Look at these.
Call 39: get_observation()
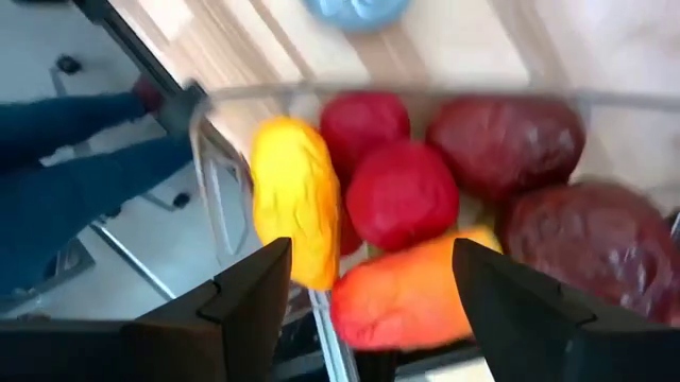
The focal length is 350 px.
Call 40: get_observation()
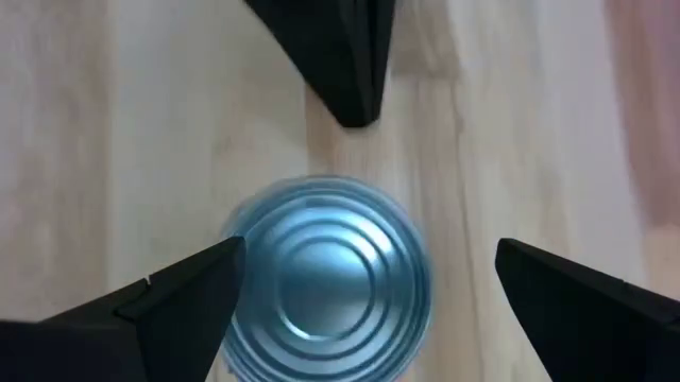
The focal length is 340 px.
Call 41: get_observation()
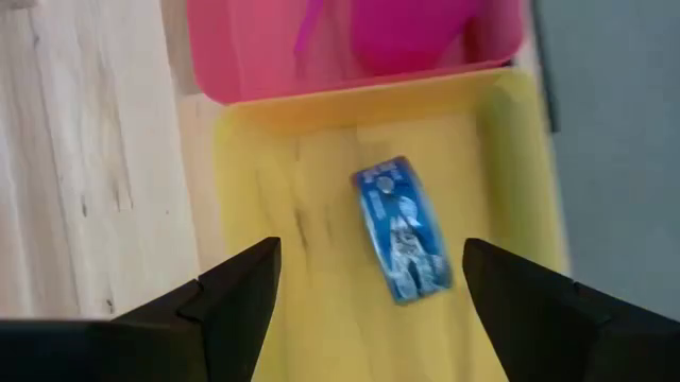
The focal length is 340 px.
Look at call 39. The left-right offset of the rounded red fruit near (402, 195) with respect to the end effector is 0.022 meters right.
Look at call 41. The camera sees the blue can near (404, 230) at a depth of 0.218 meters.
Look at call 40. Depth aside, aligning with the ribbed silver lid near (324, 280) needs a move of 0.017 meters left and 0.020 meters down.
